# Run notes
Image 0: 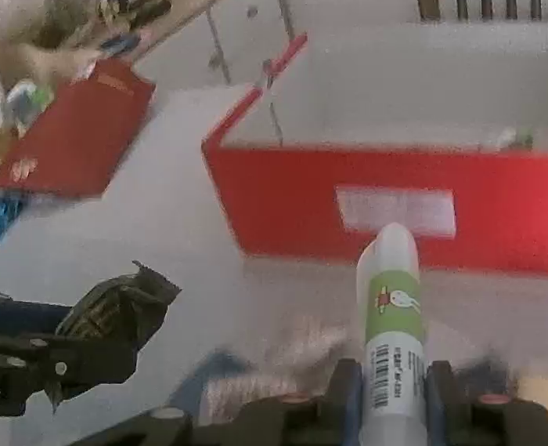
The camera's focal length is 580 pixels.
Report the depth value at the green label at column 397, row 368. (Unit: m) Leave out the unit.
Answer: 0.125
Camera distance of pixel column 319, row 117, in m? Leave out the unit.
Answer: 0.592
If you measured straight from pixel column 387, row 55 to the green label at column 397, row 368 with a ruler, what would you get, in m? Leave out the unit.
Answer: 0.450
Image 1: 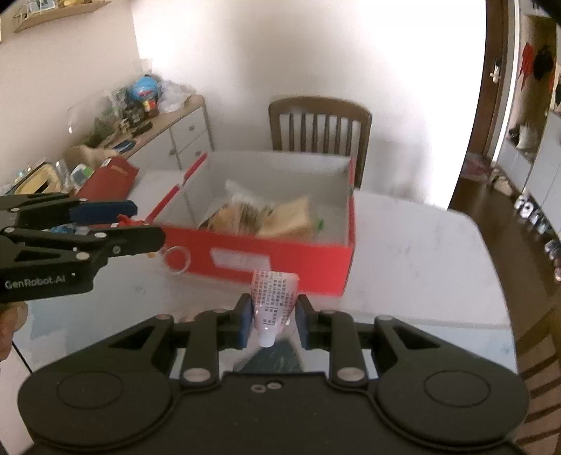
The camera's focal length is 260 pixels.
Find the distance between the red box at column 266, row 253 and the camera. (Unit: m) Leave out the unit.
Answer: 0.309
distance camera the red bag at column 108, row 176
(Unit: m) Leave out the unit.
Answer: 0.558
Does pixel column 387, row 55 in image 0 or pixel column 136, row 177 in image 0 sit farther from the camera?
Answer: pixel column 136, row 177 in image 0
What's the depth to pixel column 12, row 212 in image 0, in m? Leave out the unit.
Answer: 0.646
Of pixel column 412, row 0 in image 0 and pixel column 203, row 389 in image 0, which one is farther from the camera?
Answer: pixel column 412, row 0 in image 0
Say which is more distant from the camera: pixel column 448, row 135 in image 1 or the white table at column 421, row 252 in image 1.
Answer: pixel column 448, row 135 in image 1
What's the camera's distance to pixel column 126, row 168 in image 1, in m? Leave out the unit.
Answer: 0.600
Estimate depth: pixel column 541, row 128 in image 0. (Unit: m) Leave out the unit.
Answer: 0.503
